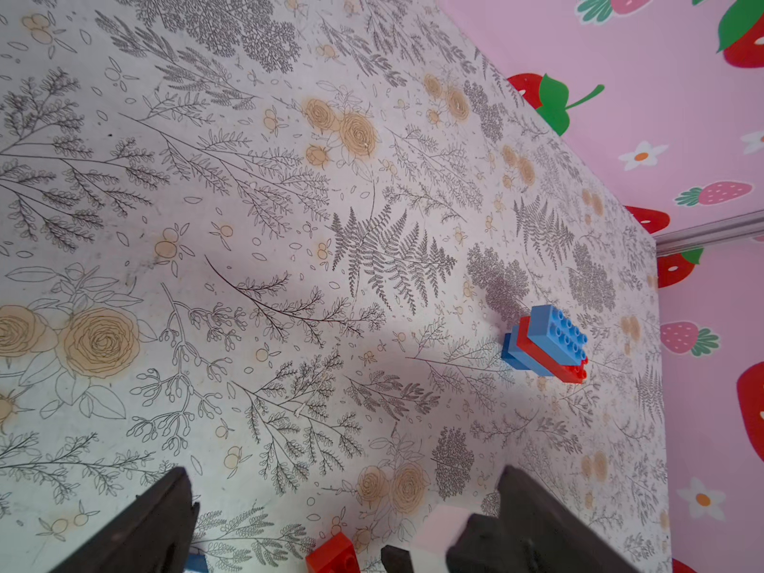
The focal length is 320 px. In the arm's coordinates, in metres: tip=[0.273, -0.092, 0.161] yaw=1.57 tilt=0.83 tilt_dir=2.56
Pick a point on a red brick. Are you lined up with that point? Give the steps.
Red brick: at (333, 552)
Going straight down, the gripper lands at: (242, 415)
Error right in the picture ≈ 0.067 m
Error up in the picture ≈ -0.092 m
Picture right, in the arm's axes = (cos(yaw), sin(yaw)) = (cos(1.57), sin(1.57)) = (0.001, 1.000)
Picture up, in the arm's axes = (-sin(yaw), cos(yaw)) = (-1.000, 0.001)
Move = error right × picture right + error up × picture up = 0.067 × (0.001, 1.000) + (-0.092) × (-1.000, 0.001) = (0.092, 0.067) m
Goal = tip + move = (0.273, -0.092) + (0.092, 0.067) = (0.365, -0.025) m
Length of the move = √(0.092² + 0.067²) = 0.114 m
Lined up (within 0.02 m)? 0.114 ≥ 0.02, so no
